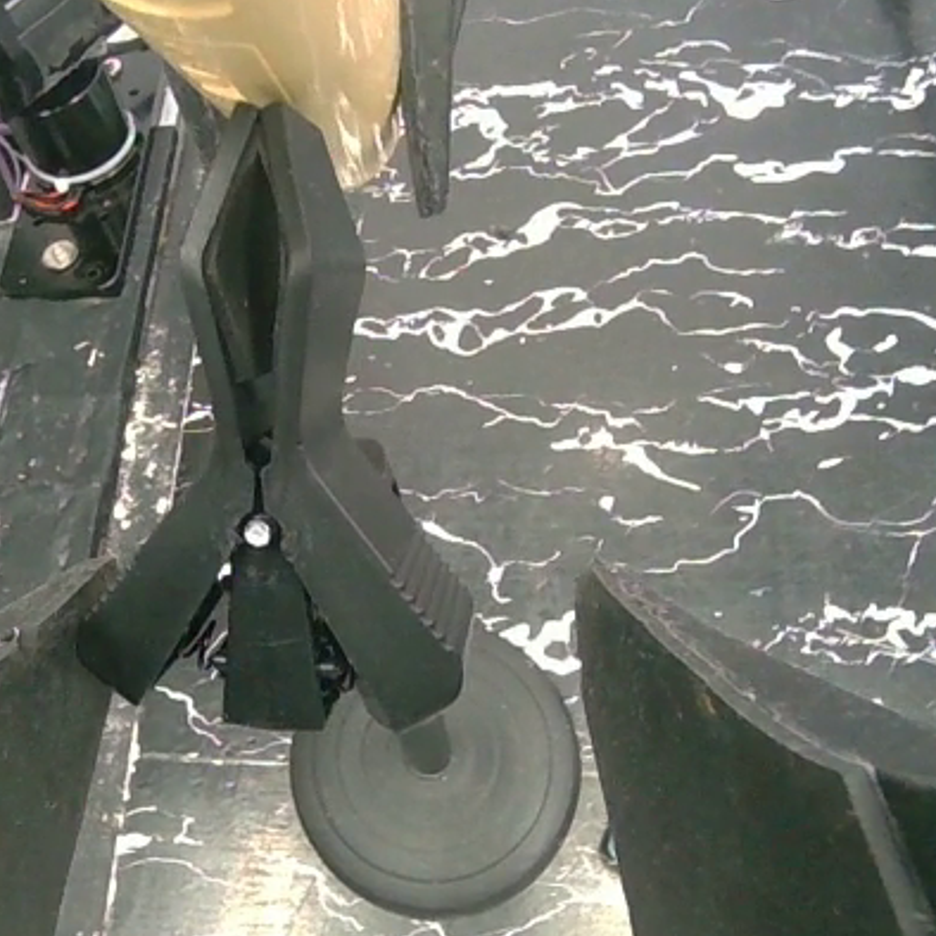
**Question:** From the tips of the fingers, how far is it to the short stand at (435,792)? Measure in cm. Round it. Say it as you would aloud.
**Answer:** Twenty-three centimetres

